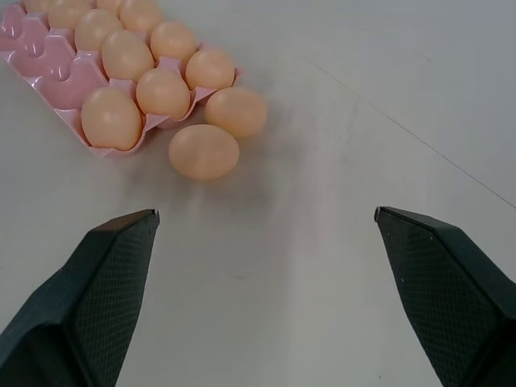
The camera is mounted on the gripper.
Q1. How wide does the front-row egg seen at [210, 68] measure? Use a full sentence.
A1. From the image, the width of the front-row egg seen at [210, 68] is estimated at 40 mm.

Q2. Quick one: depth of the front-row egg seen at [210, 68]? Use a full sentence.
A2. The depth of the front-row egg seen at [210, 68] is 257 mm.

